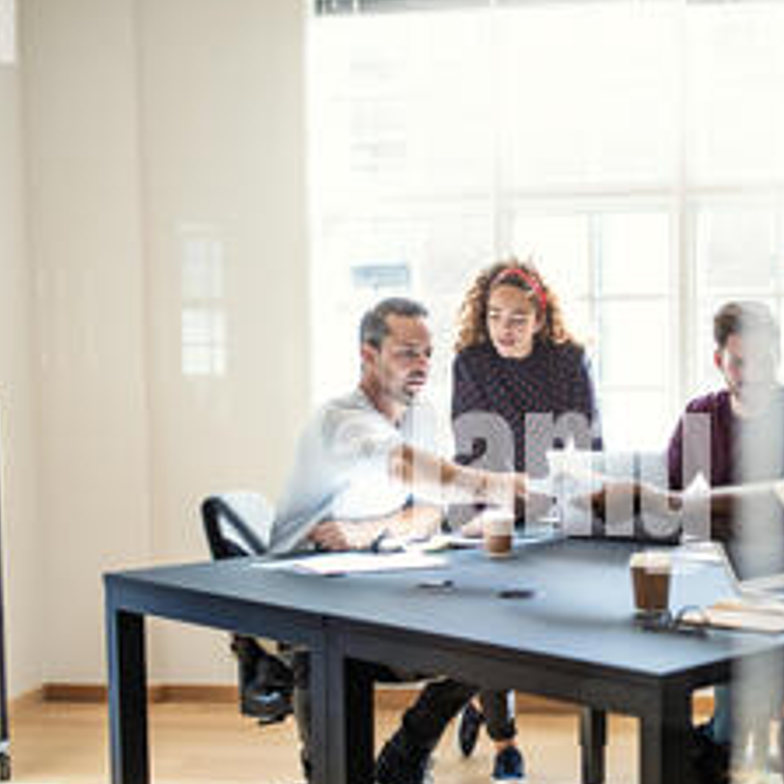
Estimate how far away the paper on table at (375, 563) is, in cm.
294.3
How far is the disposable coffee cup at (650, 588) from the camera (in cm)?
234.2
